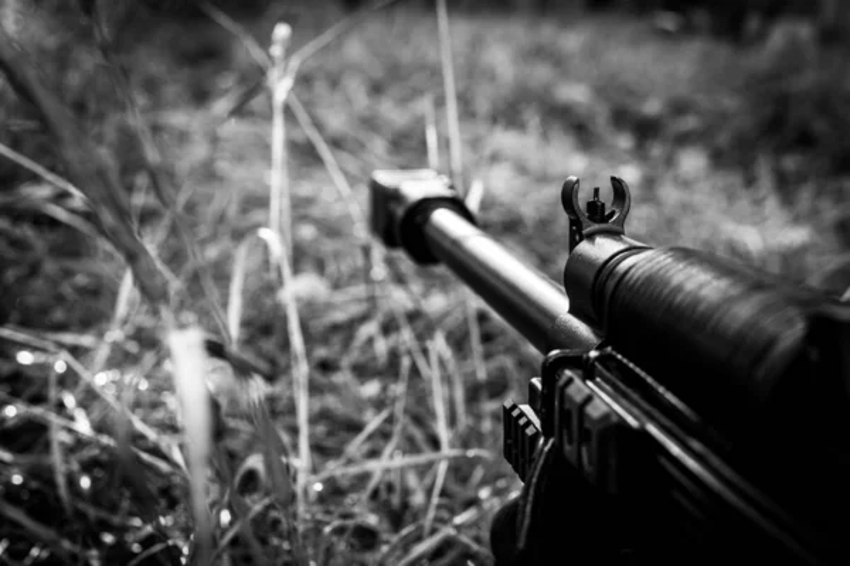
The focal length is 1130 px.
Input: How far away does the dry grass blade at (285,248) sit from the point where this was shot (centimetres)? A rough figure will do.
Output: About 68 centimeters.
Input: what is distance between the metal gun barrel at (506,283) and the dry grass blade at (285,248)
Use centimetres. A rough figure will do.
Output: About 21 centimeters.
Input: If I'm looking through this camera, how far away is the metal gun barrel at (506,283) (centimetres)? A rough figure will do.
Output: About 51 centimeters.
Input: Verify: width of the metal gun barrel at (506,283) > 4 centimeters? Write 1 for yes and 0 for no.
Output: 0
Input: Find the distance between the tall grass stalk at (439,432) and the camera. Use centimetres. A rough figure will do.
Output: About 61 centimeters.
